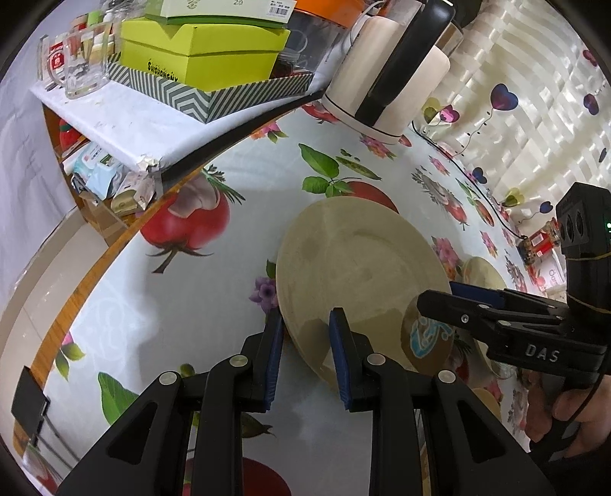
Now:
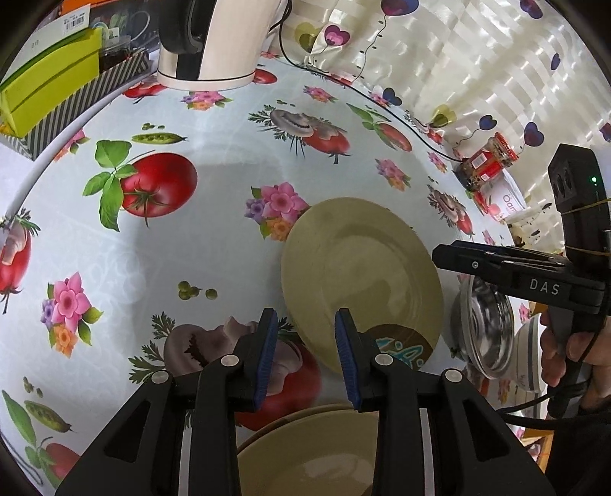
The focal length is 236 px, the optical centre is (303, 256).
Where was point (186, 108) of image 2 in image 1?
[368, 150]
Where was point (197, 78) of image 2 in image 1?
[371, 126]
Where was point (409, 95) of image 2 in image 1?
[493, 177]
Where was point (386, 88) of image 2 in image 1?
[476, 167]
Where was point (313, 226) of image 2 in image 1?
[470, 272]
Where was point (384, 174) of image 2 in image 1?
[486, 244]
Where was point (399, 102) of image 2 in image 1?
[484, 181]
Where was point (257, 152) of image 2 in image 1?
[426, 209]
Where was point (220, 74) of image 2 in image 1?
[388, 129]
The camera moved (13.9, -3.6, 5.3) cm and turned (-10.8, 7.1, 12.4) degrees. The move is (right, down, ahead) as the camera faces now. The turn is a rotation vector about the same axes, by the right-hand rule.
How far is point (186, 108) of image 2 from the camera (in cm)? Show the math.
Match in image 1: (368, 150)
Lens distortion: too large to triangulate
Depth by eye ~ 19.2 cm
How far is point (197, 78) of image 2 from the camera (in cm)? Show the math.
Match in image 1: (371, 126)
Lens distortion: too large to triangulate
Depth by eye ~ 19.5 cm
